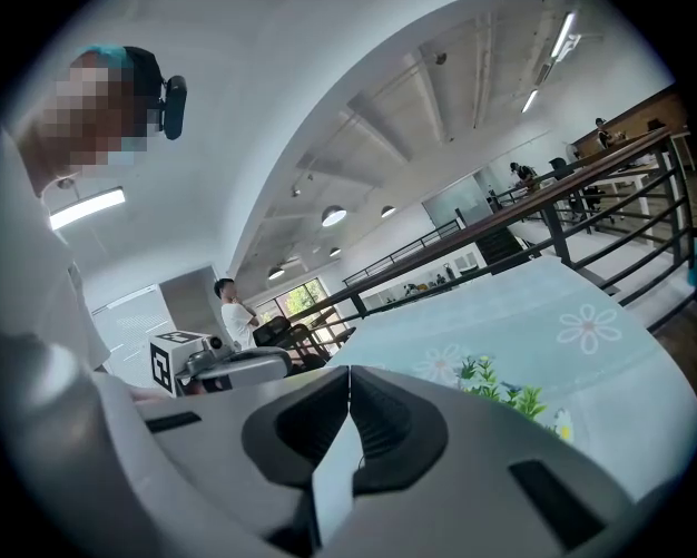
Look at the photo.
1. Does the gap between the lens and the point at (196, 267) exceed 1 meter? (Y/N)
Y
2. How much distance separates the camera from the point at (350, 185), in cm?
In this image, the depth of the point at (350, 185) is roughly 467.8 centimeters.
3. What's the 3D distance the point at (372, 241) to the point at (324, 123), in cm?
Between the point at (372, 241) and the point at (324, 123), the distance is 537.0 centimeters.
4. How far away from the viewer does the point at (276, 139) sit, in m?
In this image, the depth of the point at (276, 139) is roughly 1.124 meters.
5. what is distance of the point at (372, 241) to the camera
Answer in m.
Relative to the camera, the point at (372, 241) sits at a depth of 6.272 meters.
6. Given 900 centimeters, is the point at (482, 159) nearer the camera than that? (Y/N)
Y
